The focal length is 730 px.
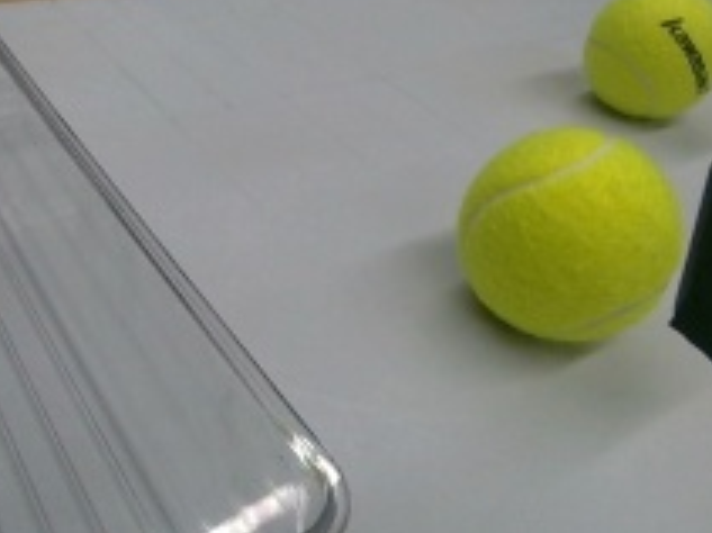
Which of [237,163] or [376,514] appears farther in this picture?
[237,163]

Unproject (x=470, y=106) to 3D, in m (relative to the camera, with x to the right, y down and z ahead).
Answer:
(0.057, -0.081, 0.371)

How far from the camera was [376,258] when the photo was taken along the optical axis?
0.862ft

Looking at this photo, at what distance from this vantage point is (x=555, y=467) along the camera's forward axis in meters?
0.206

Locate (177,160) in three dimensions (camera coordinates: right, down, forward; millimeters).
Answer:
(-73, -43, 290)

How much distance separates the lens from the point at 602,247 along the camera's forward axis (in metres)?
0.208

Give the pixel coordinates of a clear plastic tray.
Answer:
(126, 332)

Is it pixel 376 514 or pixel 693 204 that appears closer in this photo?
pixel 376 514

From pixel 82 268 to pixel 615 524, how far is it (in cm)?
15.7

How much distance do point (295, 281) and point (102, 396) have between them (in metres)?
0.076

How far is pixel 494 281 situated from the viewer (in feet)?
0.735

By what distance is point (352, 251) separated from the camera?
0.861 ft

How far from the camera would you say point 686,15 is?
13.66 inches

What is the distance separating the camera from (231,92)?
342 mm

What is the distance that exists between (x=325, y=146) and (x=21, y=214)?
0.131 meters

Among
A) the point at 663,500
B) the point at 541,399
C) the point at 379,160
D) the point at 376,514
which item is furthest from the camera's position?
the point at 379,160

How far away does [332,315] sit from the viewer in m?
0.236

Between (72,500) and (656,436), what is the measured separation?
161mm
